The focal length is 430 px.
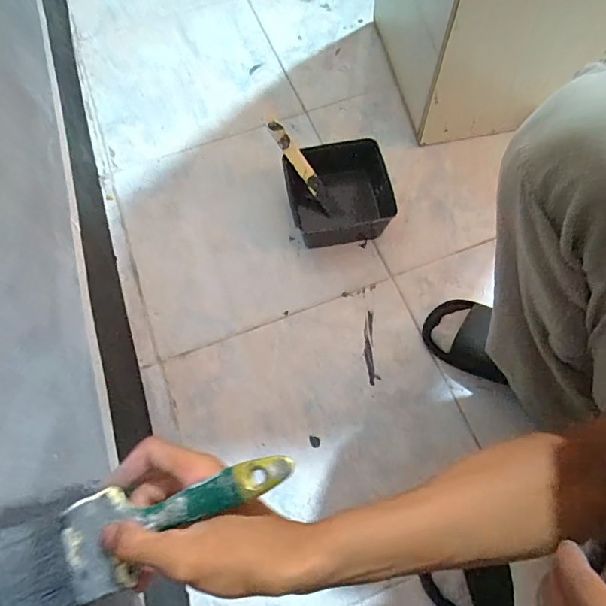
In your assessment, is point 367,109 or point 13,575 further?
point 367,109

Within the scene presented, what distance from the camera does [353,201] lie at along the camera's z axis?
72.5 cm

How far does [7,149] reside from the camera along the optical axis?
0.472m

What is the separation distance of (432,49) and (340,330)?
1.976 feet

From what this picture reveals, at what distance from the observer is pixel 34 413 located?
0.374 metres

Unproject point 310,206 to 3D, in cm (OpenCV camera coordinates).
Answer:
(1.2, -16.5, 73.4)

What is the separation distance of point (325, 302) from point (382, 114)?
1.321 ft

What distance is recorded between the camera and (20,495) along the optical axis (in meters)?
0.324

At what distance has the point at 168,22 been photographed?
0.928 metres

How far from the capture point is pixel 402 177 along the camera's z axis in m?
0.762

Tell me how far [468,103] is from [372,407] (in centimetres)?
52.2

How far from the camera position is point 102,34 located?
0.912 meters

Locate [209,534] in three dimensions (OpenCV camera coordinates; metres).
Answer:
(-0.057, 0.142, 0.263)

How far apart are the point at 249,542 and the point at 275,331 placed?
421 mm

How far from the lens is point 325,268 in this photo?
0.710 meters

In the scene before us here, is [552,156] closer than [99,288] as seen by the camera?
Yes

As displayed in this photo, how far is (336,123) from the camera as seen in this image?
0.824 metres

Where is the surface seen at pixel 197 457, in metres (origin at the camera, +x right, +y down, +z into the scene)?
(-0.073, 0.107, 0.297)

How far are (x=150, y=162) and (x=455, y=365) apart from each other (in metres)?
0.647

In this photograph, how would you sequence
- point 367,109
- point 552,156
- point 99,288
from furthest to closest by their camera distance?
1. point 367,109
2. point 99,288
3. point 552,156

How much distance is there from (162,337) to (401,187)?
0.481 m

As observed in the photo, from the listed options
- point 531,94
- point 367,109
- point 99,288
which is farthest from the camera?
point 367,109

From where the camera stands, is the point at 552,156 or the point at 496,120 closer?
the point at 552,156
